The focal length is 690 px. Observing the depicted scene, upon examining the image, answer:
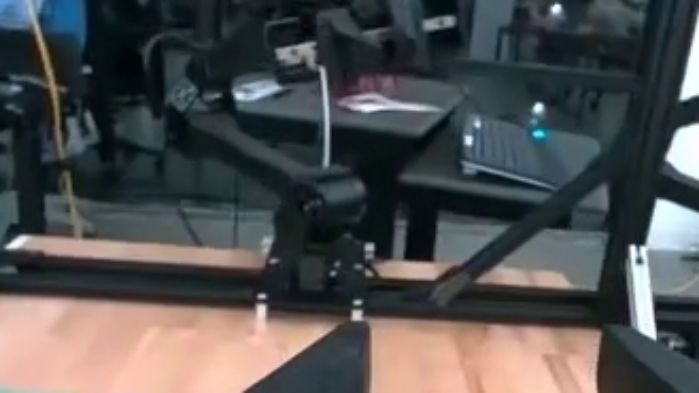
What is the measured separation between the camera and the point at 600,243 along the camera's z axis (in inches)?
34.15

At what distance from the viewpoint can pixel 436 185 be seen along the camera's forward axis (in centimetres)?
119.2

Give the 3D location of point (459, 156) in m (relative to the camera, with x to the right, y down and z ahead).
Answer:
(0.211, -0.075, 1.296)

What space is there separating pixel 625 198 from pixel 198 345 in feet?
1.650

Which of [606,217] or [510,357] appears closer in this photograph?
[510,357]

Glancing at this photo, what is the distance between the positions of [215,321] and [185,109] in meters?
0.266

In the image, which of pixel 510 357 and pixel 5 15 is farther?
pixel 5 15

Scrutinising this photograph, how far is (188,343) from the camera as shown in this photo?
0.733m

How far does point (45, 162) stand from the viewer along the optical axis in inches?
99.30

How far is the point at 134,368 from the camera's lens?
2.232 feet

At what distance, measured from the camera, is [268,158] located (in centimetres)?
83.3

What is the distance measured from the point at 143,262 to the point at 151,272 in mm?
32

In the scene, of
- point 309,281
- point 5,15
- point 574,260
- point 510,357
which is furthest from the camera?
point 5,15

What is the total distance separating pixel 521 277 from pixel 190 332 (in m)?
0.466

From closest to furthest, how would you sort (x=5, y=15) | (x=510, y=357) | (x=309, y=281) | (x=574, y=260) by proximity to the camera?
(x=510, y=357), (x=309, y=281), (x=574, y=260), (x=5, y=15)

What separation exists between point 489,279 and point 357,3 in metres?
0.473

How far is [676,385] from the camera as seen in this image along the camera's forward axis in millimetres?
76

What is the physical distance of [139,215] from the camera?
321.0 cm

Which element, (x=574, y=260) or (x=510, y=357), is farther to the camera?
(x=574, y=260)

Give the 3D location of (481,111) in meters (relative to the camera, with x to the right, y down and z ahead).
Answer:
(0.305, -0.194, 1.572)

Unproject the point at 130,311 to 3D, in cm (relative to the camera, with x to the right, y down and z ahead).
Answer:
(-24.3, 13.0, 79.6)

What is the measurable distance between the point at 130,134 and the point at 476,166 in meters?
2.619

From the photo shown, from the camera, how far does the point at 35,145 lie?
2.384m
